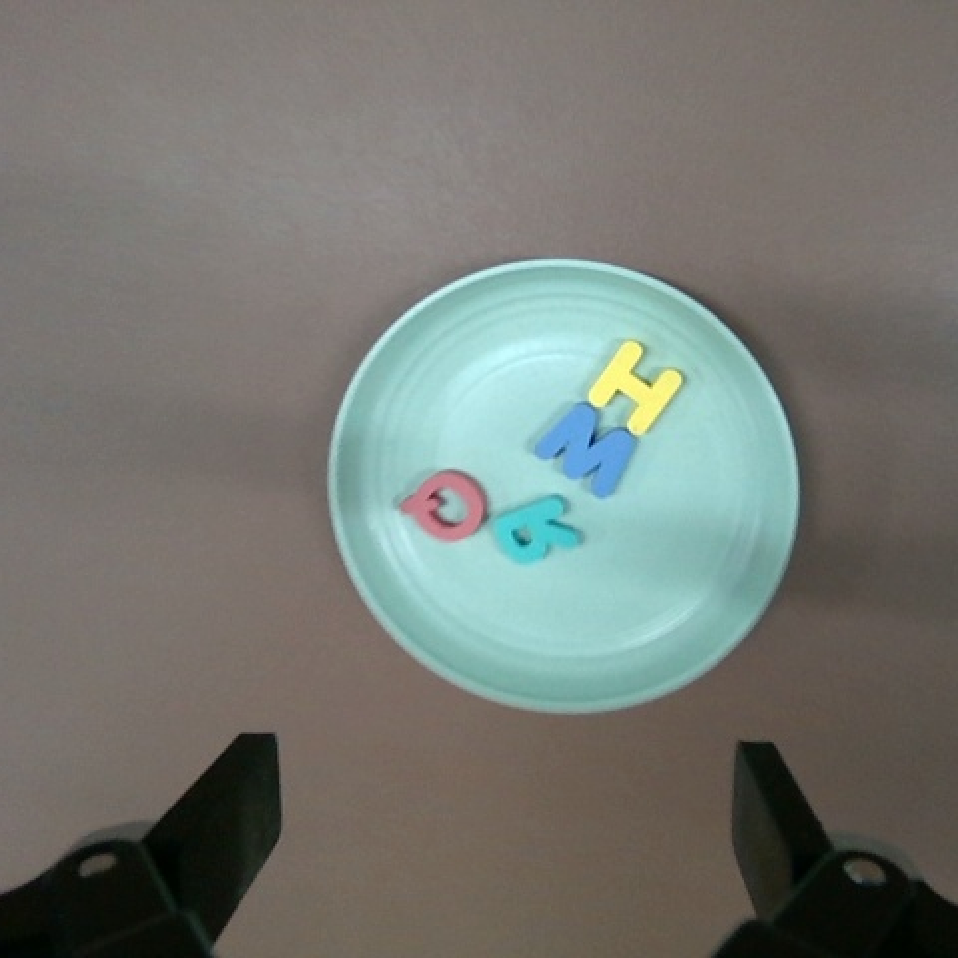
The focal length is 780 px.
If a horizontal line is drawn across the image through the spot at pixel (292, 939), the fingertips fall above it.
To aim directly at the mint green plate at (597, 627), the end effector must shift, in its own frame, down.
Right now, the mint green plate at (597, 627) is 7.9in from the gripper tips.
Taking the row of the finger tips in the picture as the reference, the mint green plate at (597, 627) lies above it.
